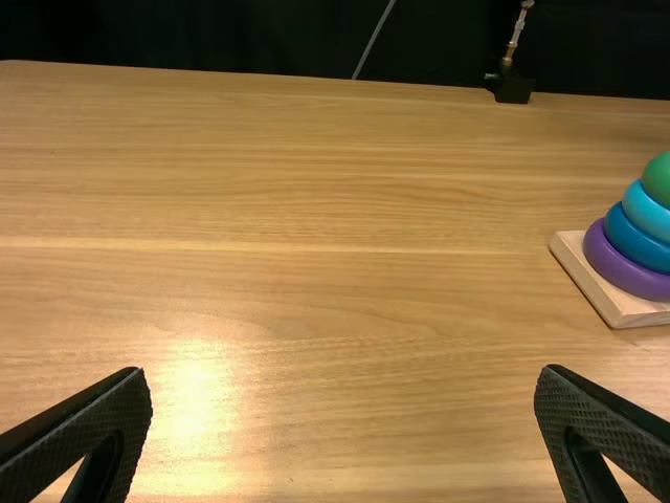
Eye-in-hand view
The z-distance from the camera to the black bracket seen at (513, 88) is 54.8 cm.
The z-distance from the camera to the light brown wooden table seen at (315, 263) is 30.2 cm.
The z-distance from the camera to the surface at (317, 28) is 55.0 cm.
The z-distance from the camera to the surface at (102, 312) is 25.4 cm.
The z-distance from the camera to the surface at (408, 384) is 23.5 cm.
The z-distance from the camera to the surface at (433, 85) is 60.7 cm.
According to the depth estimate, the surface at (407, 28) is 55.7 cm from the camera.
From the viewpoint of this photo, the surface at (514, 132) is 49.3 cm away.
